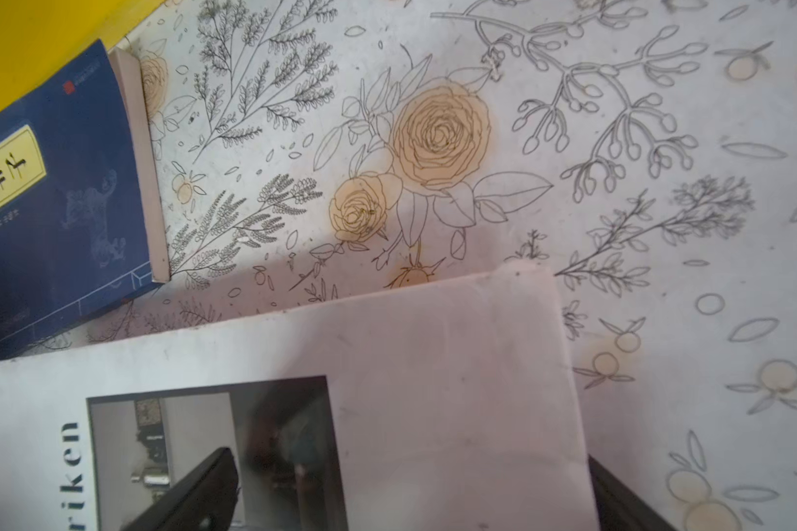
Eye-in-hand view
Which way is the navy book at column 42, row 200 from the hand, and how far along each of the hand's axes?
0.218 m left, 0.037 m up, 0.143 m forward
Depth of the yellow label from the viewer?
0.212 m
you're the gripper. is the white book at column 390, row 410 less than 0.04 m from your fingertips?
Yes
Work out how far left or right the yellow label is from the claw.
0.250 m left
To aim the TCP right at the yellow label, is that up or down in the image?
Up
